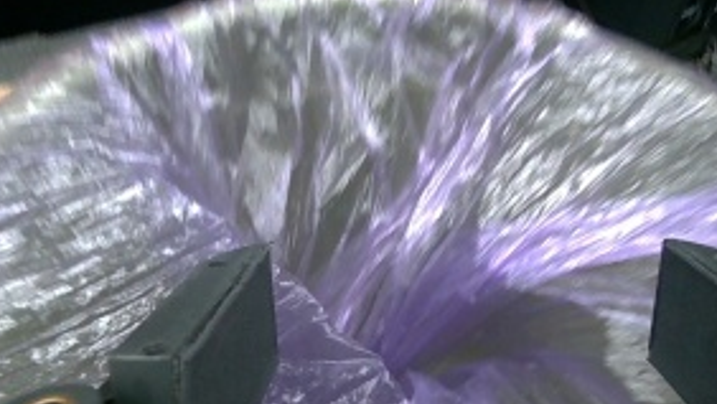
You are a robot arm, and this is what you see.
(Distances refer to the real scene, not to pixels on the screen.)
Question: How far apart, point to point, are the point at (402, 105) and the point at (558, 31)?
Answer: 5.1 cm

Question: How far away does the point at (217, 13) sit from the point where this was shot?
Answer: 15.8 cm

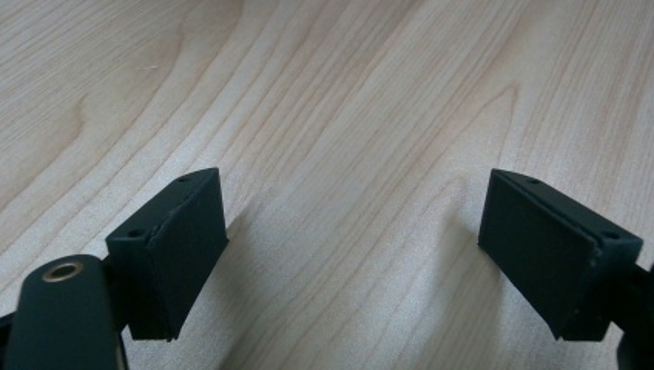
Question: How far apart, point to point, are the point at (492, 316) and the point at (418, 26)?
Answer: 11.8 cm

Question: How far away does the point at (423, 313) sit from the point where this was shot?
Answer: 9.4 cm

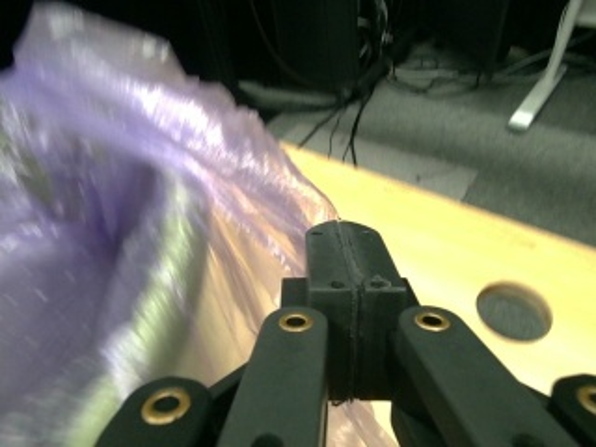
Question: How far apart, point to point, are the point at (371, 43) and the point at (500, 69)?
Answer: 53.6 cm

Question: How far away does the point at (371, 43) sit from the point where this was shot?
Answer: 163.3 cm

